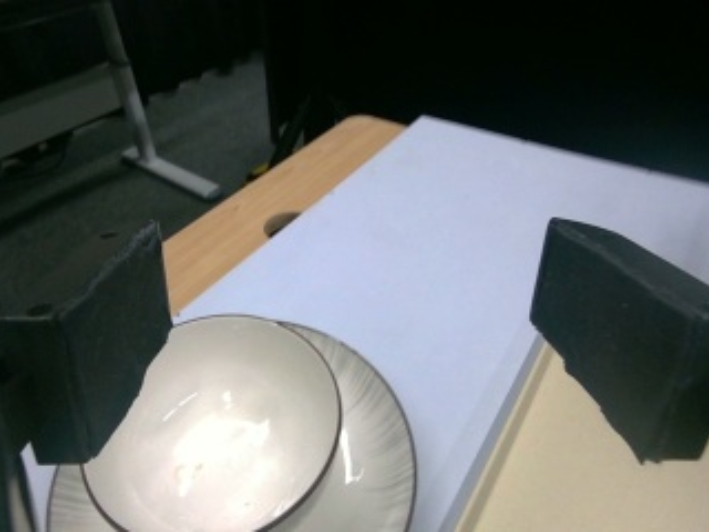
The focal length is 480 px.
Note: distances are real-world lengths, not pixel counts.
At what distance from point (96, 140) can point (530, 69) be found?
73.70 inches

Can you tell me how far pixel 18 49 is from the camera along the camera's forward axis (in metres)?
1.614

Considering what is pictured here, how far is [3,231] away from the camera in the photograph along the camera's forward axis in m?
1.534

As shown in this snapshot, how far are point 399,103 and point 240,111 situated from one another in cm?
137.3

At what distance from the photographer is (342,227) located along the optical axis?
0.436 meters

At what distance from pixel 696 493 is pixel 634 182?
1.029 feet

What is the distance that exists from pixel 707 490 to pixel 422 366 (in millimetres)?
160

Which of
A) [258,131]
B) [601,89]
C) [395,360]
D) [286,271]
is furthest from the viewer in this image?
[258,131]

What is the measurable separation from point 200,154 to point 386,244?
5.510 ft

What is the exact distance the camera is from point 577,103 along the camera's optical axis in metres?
0.770

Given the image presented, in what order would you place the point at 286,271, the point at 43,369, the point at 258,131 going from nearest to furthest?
the point at 43,369, the point at 286,271, the point at 258,131

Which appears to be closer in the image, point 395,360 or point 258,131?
point 395,360

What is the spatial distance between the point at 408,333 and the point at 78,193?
69.20 inches

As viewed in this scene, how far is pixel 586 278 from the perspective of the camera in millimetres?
95

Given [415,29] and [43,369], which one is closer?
[43,369]

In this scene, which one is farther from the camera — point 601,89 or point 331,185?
point 601,89

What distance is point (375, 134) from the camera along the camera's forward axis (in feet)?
1.990

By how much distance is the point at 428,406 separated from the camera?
29.9cm

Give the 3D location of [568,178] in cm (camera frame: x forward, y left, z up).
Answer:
(49.3, -21.2, 8.7)

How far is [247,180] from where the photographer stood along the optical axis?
175.1 centimetres

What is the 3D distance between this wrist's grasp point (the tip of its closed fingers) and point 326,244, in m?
0.309

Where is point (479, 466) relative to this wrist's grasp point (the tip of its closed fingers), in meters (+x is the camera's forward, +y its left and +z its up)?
(0.164, -0.072, -0.116)

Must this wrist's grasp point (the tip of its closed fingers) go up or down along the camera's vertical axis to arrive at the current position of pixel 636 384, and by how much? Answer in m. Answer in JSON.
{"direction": "down", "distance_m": 0.024}

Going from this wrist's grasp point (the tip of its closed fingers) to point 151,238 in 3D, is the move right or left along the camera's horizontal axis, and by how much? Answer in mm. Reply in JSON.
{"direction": "left", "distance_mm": 37}

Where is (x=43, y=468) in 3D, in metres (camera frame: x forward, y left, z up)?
(0.265, 0.181, -0.118)

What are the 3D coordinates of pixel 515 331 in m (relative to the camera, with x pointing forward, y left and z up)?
(0.347, -0.112, -0.046)

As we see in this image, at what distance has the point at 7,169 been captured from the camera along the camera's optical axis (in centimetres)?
181.4
